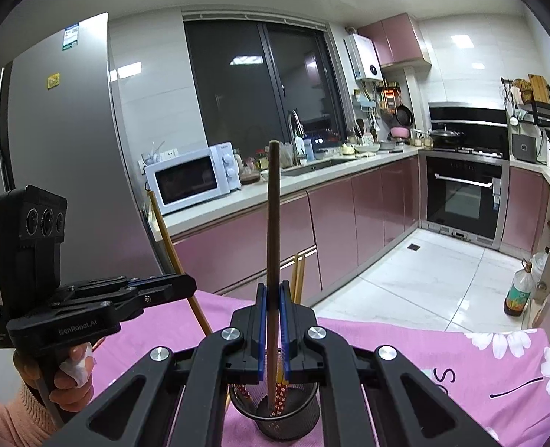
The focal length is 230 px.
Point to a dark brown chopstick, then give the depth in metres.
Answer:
(273, 214), 0.106 metres

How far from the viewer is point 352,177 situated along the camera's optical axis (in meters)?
1.281

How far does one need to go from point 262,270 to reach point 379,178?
3.341ft

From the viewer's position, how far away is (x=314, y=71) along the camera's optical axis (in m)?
1.801

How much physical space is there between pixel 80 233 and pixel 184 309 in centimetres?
48.6

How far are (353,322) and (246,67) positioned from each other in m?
1.775

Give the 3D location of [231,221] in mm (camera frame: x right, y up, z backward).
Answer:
(-182, 7, -940)

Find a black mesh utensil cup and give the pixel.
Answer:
[284,414]

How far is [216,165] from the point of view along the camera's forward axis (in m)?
1.018

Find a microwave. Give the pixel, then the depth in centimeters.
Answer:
(192, 177), 99.3 centimeters

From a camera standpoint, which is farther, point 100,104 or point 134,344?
point 100,104

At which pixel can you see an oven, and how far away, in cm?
[462,196], 146.7 cm

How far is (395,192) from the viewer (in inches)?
63.06

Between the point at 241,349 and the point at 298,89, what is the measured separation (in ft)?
6.804

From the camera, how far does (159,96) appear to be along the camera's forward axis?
3.606ft

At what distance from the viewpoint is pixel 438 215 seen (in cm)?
174.2

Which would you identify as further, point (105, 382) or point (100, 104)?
point (100, 104)

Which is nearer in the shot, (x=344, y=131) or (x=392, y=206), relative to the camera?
(x=392, y=206)

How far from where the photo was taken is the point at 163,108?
113.1cm

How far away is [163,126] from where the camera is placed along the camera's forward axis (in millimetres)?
1161

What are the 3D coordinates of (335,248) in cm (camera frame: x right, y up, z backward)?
(36.2, -15.1, -132.9)
